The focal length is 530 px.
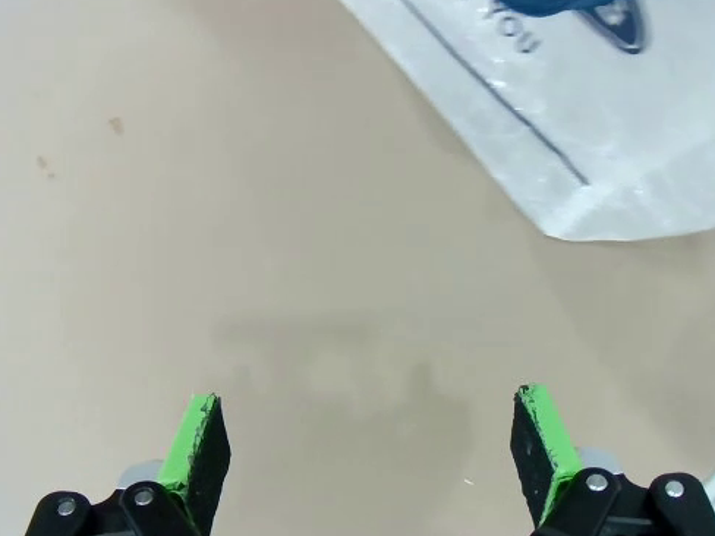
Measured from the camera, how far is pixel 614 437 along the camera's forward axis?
0.272 meters

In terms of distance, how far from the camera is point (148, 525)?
87 millimetres

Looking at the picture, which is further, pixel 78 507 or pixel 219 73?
pixel 219 73

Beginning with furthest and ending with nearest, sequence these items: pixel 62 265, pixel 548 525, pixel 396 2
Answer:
1. pixel 62 265
2. pixel 396 2
3. pixel 548 525

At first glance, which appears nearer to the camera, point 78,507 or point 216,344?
point 78,507

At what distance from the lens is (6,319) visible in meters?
0.294

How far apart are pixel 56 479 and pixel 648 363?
37.3cm

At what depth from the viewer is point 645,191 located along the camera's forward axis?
21.7 cm

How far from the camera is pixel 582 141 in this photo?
231 millimetres

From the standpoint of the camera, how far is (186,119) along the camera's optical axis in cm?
29.3

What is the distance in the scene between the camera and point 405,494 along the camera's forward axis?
0.277m

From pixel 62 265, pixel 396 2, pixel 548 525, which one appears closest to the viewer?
pixel 548 525

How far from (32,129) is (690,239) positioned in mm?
421

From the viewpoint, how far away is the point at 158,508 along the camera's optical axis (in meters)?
0.091

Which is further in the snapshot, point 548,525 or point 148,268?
point 148,268

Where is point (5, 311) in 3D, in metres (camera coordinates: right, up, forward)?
(-0.231, -0.027, 0.295)

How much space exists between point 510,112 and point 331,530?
0.818 feet

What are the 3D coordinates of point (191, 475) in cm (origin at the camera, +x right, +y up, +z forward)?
(-3.7, -4.6, 10.7)

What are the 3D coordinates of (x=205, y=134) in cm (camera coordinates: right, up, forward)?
(-8.7, 7.7, 29.1)

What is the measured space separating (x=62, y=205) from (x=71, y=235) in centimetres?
2.0

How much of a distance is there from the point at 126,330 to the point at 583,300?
261mm

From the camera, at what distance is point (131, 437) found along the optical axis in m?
0.286

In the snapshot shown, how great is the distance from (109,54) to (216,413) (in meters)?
0.272
